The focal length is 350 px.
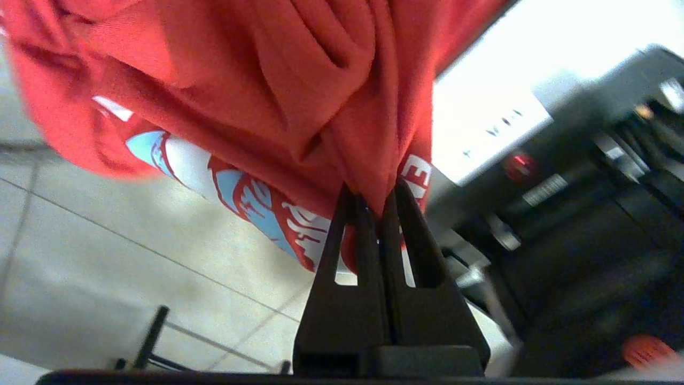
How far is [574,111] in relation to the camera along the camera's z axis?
0.30 meters

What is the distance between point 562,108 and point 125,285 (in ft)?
2.92

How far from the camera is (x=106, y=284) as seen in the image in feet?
2.59

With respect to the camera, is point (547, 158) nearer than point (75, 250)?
Yes

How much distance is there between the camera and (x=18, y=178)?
62.1cm

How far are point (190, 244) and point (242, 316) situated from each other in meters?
0.26

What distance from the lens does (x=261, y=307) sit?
85.2 cm

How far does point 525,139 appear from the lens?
1.061ft

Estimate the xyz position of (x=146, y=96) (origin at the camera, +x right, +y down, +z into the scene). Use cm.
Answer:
(-9.4, -4.6, 16.6)

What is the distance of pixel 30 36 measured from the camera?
6.54 inches

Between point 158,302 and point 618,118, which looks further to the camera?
point 158,302

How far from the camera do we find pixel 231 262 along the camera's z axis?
755 millimetres

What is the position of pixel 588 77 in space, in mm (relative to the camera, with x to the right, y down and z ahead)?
(200, -94, 286)

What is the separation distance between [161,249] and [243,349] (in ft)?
1.36

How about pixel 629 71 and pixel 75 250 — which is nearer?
pixel 629 71

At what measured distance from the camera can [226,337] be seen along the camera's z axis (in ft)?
3.05
